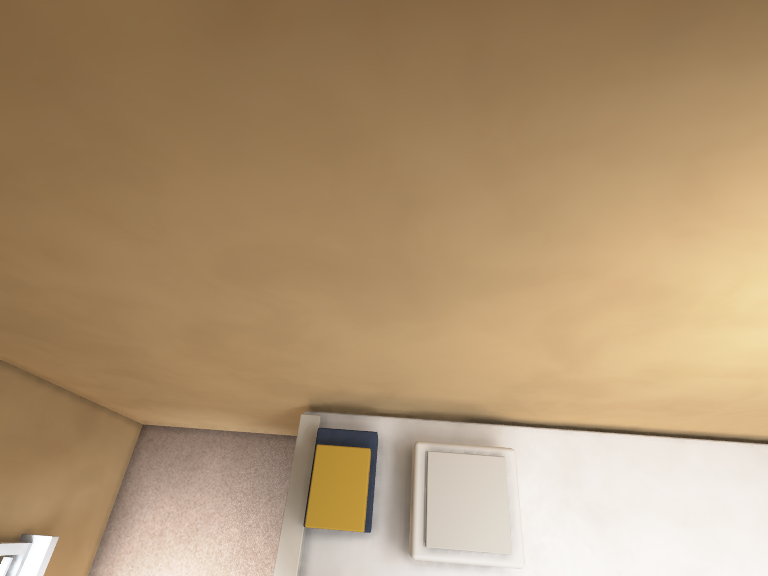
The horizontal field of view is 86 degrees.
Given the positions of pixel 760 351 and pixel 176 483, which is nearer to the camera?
pixel 760 351

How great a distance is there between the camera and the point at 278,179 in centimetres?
67.5

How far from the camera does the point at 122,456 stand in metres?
2.407

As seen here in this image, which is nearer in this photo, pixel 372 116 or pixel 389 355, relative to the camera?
pixel 372 116

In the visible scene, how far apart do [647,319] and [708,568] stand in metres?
1.301

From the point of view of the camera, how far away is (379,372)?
4.724 ft

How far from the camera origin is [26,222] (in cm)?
82.8

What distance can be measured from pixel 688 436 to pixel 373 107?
6.990 ft

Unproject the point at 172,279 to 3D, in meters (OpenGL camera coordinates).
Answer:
(-0.503, 0.020, -0.984)

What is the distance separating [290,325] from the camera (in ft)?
3.802

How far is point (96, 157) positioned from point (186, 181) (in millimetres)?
136

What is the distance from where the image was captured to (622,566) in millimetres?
1575

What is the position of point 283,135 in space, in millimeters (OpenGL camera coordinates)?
(-145, 221, -598)

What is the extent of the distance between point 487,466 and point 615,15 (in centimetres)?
150.2

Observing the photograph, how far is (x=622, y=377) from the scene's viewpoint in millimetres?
1314

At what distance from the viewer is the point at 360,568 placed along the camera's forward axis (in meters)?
1.578

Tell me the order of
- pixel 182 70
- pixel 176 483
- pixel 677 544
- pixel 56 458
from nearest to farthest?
pixel 182 70 < pixel 677 544 < pixel 56 458 < pixel 176 483

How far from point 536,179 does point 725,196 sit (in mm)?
292

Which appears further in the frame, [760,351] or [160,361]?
[160,361]

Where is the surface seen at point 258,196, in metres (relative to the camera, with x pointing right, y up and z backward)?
(-0.216, 0.158, -0.713)

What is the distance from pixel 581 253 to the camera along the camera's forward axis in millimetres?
784

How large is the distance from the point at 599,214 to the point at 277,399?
1.553 m

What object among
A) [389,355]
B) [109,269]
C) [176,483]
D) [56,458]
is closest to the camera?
[109,269]
